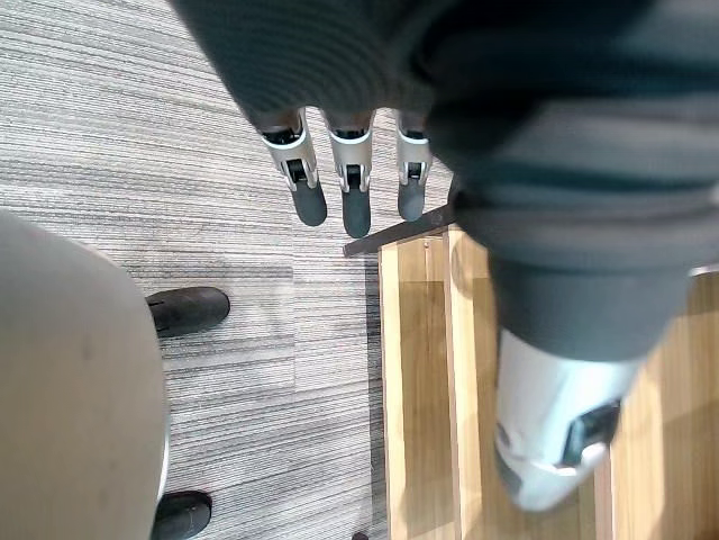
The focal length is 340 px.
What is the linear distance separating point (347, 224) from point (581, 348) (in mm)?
132

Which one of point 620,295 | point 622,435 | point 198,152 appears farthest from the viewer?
point 198,152

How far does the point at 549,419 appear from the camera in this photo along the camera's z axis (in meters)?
0.070

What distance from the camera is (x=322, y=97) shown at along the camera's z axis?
78 millimetres

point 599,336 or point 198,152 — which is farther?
point 198,152

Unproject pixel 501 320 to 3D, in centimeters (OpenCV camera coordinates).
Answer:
(2.8, 0.9, 7.3)

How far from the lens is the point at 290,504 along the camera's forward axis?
1.886 feet

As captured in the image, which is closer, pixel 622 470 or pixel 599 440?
pixel 599 440

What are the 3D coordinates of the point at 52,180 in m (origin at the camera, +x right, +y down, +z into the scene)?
(-0.420, -0.130, 0.450)

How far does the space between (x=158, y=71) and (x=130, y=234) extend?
0.249 m

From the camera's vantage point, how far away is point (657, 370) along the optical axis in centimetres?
27.0

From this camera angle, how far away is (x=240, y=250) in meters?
0.554

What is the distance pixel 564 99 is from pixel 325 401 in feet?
2.050

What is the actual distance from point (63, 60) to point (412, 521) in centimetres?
85.1

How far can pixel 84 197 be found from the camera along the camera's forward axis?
465 millimetres

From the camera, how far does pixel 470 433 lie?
395mm

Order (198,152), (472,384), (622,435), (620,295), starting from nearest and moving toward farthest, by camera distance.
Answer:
(620,295), (622,435), (472,384), (198,152)

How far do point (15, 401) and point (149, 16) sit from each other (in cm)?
61.3

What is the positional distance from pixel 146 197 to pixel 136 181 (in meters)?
0.025

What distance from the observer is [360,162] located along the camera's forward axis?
144 mm

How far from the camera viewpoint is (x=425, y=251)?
23.05 inches

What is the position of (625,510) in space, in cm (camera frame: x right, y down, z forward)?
(19.1, 17.3, 25.3)

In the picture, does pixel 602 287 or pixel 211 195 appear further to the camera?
pixel 211 195
